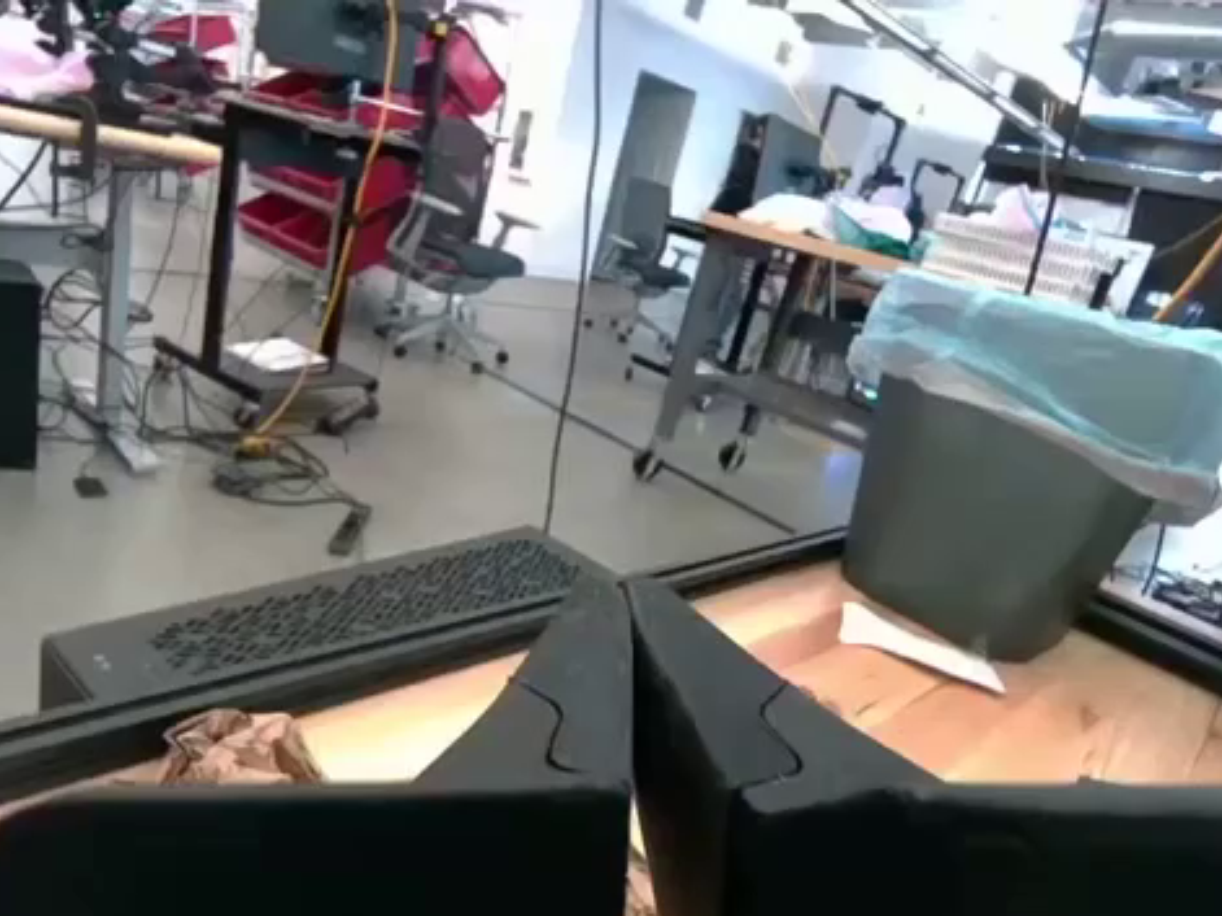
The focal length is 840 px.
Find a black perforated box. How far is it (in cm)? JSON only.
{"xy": [356, 613], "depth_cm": 82.2}
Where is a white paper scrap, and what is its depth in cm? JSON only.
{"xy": [870, 631], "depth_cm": 58.6}
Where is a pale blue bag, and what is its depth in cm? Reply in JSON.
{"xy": [1135, 390], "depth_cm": 46.5}
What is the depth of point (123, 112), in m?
1.991
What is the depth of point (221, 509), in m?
2.187
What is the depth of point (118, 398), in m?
2.349
